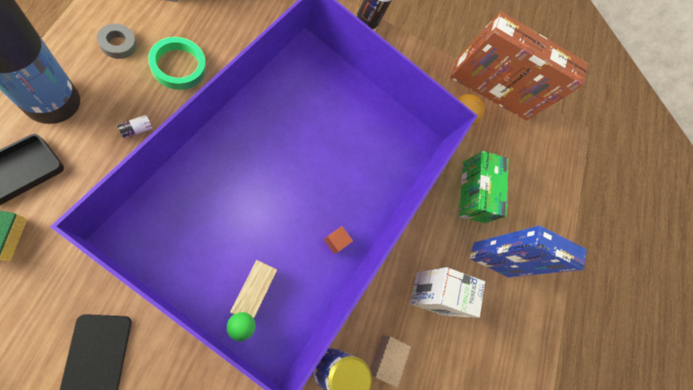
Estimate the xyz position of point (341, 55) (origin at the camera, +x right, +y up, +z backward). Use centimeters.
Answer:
(-1.2, 30.3, -84.2)

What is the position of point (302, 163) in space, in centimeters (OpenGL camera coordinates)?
(-8.6, 6.1, -75.3)

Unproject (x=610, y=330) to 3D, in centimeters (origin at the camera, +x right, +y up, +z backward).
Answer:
(128.1, -65.9, -192.5)

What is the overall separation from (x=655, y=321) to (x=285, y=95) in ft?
7.410

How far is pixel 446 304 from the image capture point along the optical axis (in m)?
0.641

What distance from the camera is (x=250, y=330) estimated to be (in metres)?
0.585

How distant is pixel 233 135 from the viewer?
0.728m

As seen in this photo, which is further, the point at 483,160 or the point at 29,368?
the point at 483,160

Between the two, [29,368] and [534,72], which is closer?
[29,368]

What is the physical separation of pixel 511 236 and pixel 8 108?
2.918 ft

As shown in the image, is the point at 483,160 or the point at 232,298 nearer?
the point at 232,298

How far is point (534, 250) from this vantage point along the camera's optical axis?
65.2 centimetres

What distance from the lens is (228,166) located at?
0.711 m

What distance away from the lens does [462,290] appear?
25.82 inches

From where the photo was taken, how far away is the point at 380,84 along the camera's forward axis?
840mm

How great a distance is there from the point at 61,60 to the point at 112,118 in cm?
13.9

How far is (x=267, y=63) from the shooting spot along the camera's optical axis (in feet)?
2.586

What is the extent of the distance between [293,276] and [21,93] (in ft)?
1.632

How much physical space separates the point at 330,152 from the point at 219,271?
0.306 m

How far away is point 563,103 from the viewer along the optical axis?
225.2 centimetres

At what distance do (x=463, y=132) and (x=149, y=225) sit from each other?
1.928ft
